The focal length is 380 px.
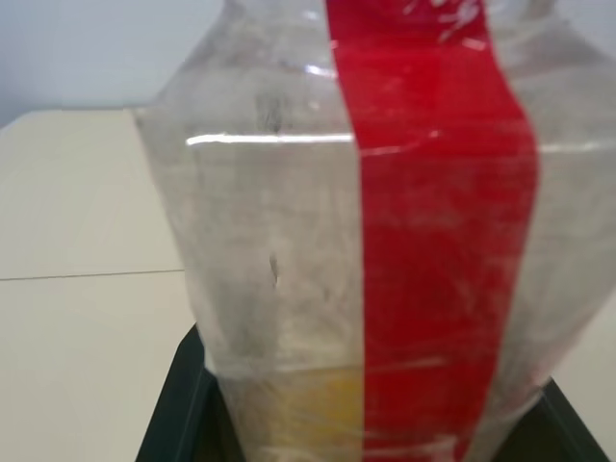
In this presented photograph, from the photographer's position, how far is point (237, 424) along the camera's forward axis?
73 millimetres

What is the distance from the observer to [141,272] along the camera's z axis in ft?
0.796

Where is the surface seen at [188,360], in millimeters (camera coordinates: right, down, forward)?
(-21, 22, 67)

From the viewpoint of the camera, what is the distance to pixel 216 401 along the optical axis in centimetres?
6.5

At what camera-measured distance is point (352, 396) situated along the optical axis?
7.9 centimetres

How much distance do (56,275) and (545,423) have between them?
0.890 ft

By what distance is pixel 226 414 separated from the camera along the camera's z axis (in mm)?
69

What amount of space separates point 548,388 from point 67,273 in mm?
267

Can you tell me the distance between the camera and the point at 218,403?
0.066 meters

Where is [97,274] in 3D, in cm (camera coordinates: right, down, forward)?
(-13.5, 2.7, 24.4)

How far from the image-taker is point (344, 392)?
0.260 ft

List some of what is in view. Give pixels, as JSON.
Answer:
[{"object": "bottle", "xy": [384, 241]}]

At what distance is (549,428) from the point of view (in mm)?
62
